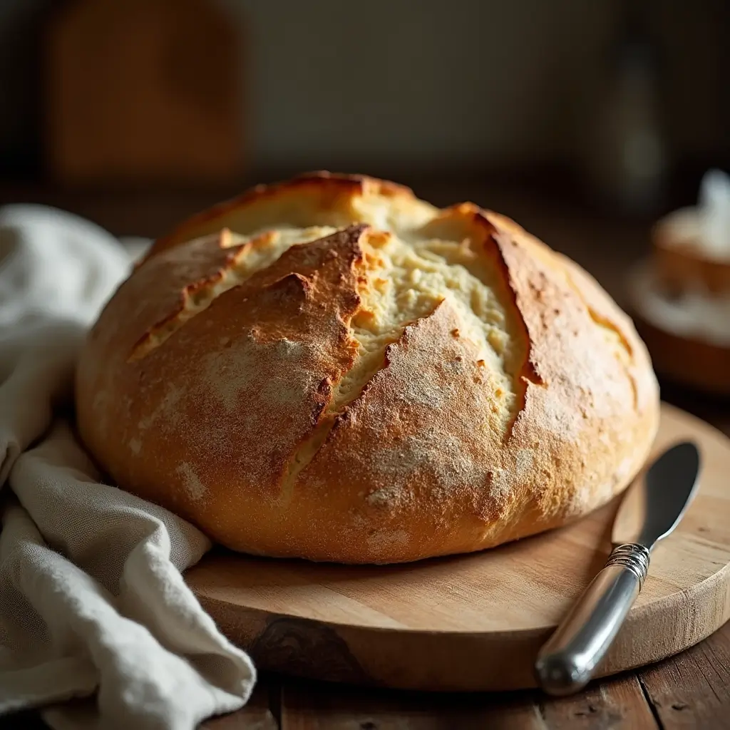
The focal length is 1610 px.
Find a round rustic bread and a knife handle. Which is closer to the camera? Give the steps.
Round rustic bread: pixel (366, 378), depth ≈ 64.0 cm
Knife handle: pixel (592, 622), depth ≈ 58.0 cm
Depths: 58.0 < 64.0
Closer: knife handle
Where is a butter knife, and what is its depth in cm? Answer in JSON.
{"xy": [620, 571], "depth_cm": 61.8}
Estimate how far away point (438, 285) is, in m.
0.686
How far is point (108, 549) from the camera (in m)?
0.626
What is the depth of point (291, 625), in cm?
59.9
